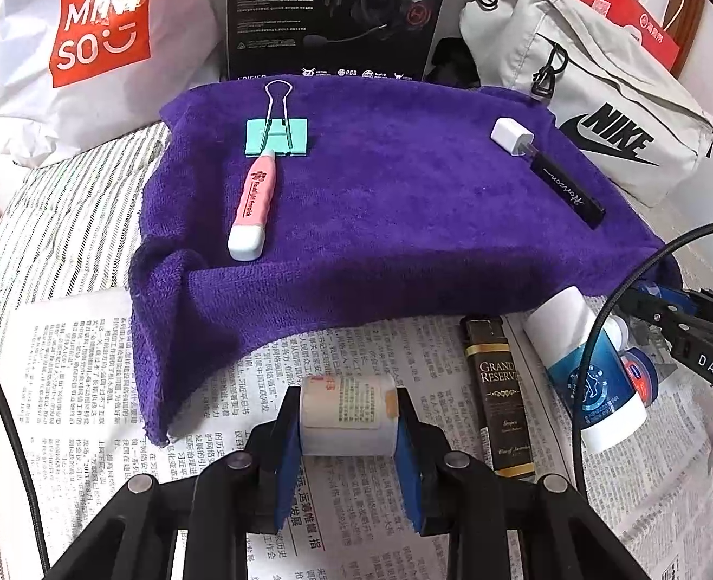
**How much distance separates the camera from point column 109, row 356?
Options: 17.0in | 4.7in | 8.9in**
4.7in

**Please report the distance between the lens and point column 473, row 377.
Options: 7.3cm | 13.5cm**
13.5cm

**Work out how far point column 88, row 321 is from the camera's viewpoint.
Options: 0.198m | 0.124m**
0.124m

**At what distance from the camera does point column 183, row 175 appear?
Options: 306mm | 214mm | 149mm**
149mm

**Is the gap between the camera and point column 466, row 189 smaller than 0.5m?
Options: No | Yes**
Yes

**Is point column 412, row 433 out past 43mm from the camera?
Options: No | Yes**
Yes

